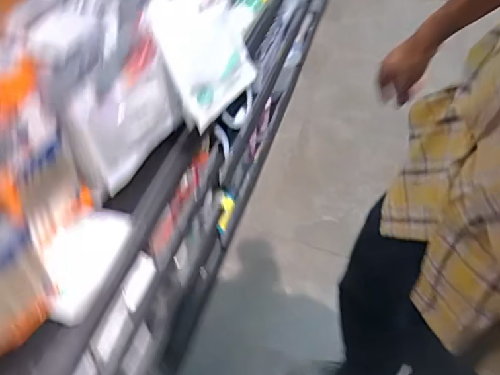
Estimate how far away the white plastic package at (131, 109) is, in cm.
69.5
